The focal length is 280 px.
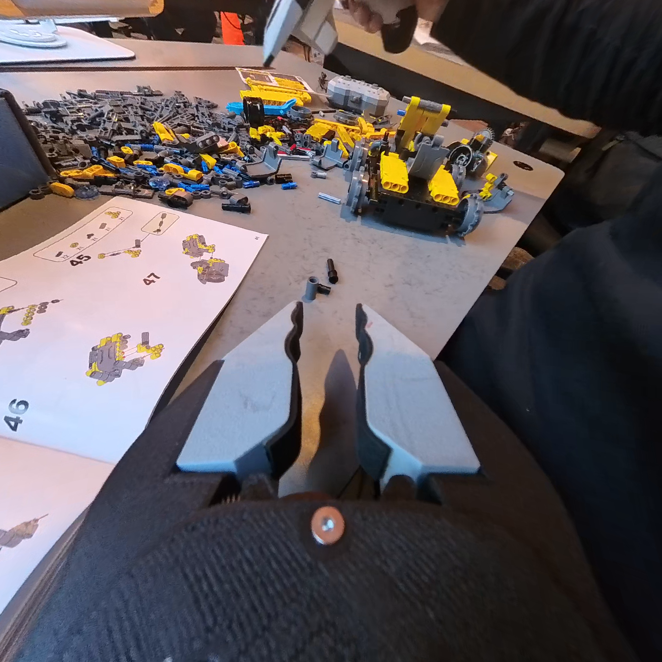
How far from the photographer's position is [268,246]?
223mm

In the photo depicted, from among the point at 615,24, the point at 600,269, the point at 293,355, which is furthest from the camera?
the point at 615,24

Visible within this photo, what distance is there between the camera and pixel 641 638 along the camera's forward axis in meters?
0.092

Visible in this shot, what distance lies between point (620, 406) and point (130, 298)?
24.5 centimetres

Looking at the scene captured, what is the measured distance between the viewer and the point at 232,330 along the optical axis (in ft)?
0.552

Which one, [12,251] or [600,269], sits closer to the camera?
[600,269]

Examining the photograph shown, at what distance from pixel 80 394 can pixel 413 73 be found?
778 millimetres

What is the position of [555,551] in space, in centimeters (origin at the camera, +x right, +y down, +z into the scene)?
(4.0, 4.0, 5.0)

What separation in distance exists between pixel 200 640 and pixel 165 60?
0.715m

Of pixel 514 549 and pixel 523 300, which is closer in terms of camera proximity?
pixel 514 549

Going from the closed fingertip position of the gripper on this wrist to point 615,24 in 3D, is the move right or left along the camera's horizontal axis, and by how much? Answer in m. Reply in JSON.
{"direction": "right", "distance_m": 0.230}

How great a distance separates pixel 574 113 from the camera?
27.8cm

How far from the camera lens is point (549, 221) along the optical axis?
2.932 ft

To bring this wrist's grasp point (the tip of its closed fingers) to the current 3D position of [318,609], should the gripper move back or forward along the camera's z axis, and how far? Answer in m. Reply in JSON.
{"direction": "back", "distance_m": 0.112}

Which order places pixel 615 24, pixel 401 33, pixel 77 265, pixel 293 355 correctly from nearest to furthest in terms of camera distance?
pixel 293 355 < pixel 77 265 < pixel 615 24 < pixel 401 33

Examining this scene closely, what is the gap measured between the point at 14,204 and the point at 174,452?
261 millimetres

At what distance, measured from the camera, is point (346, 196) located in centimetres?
29.8

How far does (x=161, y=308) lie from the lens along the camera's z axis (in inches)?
6.29

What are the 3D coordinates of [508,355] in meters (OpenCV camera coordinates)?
(0.105, 0.015, 0.165)

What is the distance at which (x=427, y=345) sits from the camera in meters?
0.189

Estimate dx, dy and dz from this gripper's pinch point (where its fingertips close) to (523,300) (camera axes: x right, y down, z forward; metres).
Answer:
(0.128, -0.005, 0.032)

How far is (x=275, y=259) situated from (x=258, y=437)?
0.554ft

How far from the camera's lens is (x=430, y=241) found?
0.272 m

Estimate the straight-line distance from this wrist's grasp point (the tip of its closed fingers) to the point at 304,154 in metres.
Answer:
0.278

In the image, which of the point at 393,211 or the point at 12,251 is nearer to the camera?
the point at 12,251

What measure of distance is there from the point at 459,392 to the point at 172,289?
0.562 feet

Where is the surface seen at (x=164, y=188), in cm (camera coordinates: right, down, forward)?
(-14.4, -12.3, 23.9)
